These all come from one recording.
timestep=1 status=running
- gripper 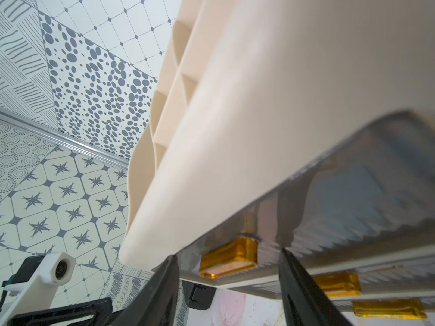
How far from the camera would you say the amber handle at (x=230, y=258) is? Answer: about 86 millimetres
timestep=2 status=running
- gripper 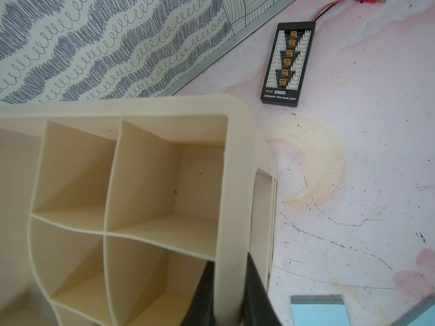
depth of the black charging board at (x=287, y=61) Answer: about 322 millimetres
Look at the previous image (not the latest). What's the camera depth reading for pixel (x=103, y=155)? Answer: about 699 millimetres
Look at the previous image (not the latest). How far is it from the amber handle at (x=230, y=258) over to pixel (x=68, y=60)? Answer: about 605 millimetres
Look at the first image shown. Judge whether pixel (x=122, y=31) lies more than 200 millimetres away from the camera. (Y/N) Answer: Y
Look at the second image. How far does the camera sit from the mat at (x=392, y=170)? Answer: about 260 millimetres
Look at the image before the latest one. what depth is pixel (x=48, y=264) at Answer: about 232 millimetres
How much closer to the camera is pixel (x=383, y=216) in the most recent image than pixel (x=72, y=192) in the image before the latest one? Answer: 360 millimetres
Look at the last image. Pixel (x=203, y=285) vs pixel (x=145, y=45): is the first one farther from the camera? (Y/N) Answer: N
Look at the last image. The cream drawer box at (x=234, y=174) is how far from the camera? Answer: about 72 millimetres
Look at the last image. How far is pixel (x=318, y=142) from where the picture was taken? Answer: about 304 millimetres
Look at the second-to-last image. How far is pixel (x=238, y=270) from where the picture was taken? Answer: about 93 millimetres
